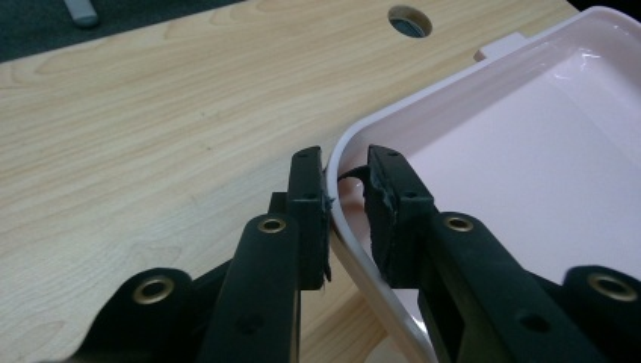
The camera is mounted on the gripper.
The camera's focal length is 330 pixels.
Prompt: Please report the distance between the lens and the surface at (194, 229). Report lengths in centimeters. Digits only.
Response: 20.7

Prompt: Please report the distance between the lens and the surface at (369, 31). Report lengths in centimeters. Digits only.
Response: 32.3

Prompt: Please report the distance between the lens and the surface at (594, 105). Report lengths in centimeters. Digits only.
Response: 24.3

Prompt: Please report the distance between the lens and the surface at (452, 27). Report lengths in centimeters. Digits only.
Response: 35.2

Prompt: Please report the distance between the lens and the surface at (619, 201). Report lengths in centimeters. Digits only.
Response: 21.1

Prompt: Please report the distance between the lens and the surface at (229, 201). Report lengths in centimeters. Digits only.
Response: 21.9

